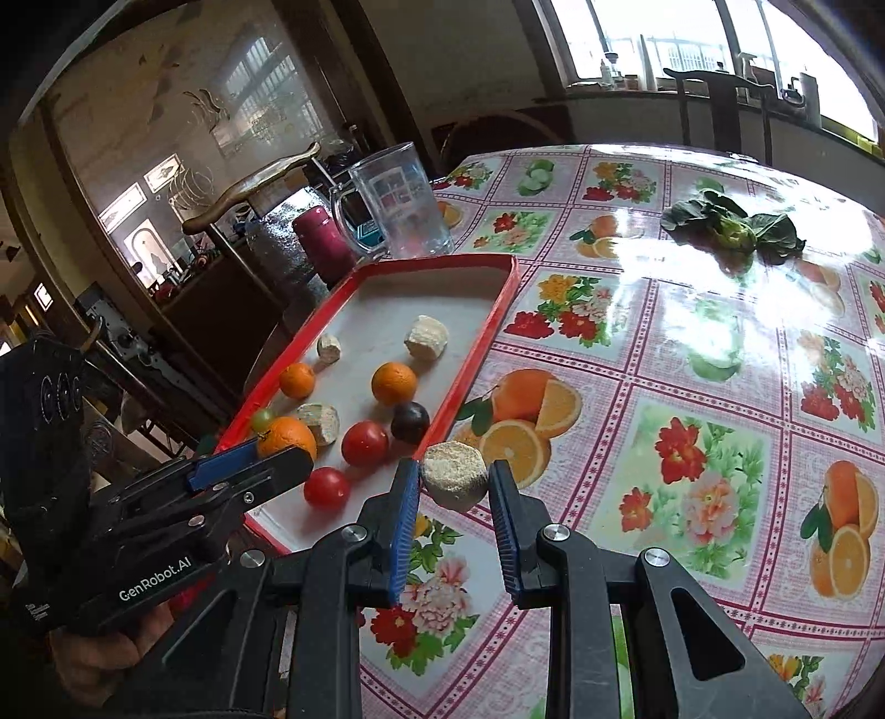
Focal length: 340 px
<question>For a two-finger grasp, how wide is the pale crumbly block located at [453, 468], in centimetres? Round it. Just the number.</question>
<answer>2</answer>
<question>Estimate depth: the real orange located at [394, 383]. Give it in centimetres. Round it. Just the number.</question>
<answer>24</answer>
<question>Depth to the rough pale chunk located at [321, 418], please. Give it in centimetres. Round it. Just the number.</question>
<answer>24</answer>
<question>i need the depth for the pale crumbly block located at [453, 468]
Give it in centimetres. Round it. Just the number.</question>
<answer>12</answer>
